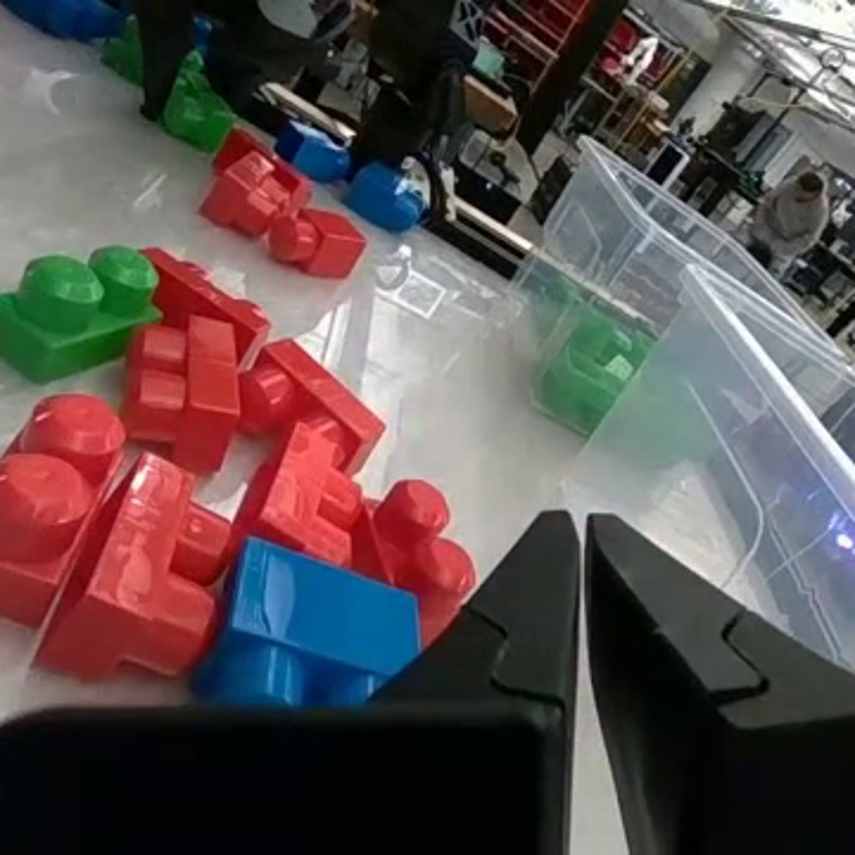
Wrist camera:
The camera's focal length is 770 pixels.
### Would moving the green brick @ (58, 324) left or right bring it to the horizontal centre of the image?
right

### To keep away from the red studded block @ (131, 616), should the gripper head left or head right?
right

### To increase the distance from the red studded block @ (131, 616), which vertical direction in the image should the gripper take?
up

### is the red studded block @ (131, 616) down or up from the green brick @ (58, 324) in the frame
down

